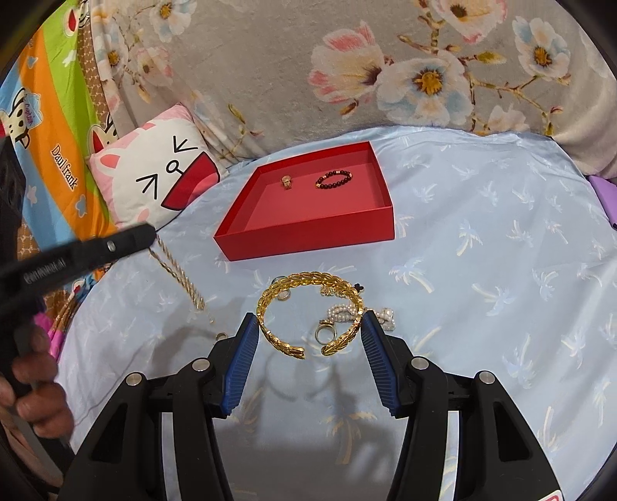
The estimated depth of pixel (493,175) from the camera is 29.4 cm.
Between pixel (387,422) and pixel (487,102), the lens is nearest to pixel (387,422).
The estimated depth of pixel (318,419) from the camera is 15.6 cm.
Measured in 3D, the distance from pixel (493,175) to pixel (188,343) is 51.2 cm.
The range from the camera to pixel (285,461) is 13.1 cm.
